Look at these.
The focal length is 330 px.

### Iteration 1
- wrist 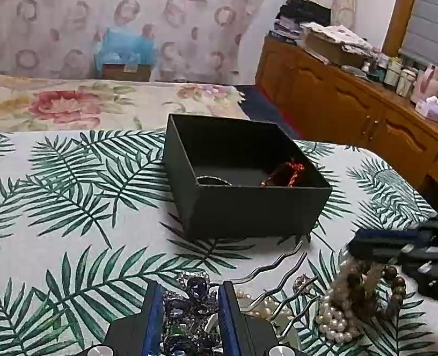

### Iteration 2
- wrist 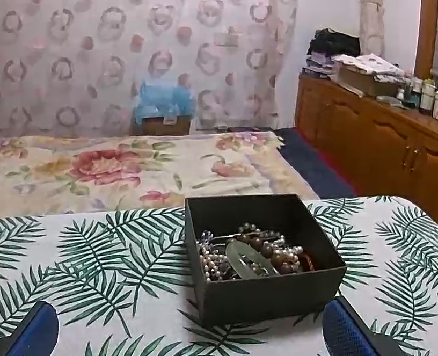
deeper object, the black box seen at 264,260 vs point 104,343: The black box seen at 264,260.
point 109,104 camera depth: 80.3 inches.
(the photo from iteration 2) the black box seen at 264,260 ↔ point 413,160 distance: 55.3 inches.
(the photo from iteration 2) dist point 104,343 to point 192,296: 3.8 inches.
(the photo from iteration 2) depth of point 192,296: 11.7 inches.
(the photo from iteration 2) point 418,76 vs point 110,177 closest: Point 110,177.
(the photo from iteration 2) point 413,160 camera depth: 54.9 inches.
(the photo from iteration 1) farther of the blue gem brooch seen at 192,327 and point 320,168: Point 320,168.
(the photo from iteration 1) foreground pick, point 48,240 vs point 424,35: Point 48,240.
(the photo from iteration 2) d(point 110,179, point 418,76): 73.6 inches.
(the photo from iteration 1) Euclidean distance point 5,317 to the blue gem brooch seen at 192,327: 5.7 inches.
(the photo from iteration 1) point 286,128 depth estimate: 52.6 inches.
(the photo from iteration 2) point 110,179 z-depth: 43.5 inches.
